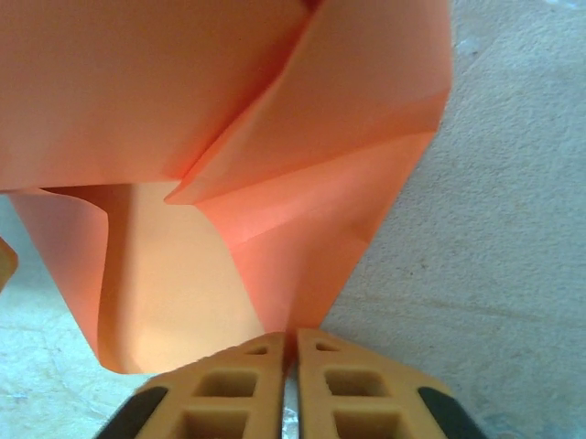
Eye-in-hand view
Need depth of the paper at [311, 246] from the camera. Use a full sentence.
The estimated depth of the paper at [311, 246] from the camera is 0.088 m.
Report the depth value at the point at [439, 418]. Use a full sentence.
The image puts the point at [439, 418] at a depth of 0.056 m.
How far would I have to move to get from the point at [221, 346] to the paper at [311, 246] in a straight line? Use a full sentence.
The direct distance between the point at [221, 346] and the paper at [311, 246] works out to 0.042 m.
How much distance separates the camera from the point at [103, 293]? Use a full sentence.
In camera coordinates, the point at [103, 293] has a depth of 0.116 m.
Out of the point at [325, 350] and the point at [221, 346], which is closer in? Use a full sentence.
In this photo, of the point at [325, 350] and the point at [221, 346], the one closer to the camera is the point at [325, 350].
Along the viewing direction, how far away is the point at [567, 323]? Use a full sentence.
The distance from the camera to the point at [567, 323] is 0.072 m.
